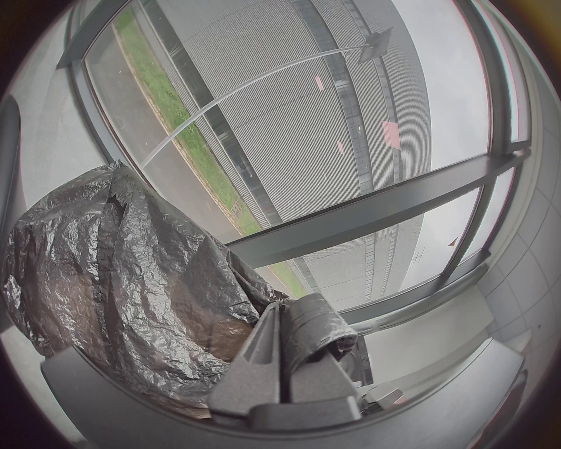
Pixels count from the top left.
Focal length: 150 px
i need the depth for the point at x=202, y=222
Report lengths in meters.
about 0.644 meters
